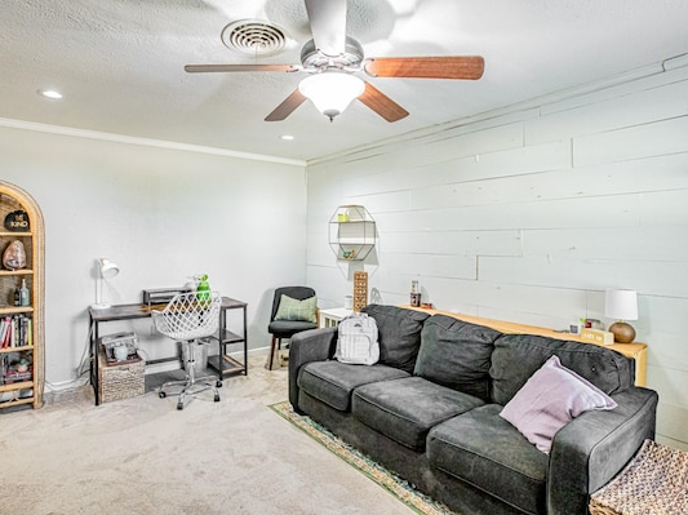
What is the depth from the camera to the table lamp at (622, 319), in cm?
240.6
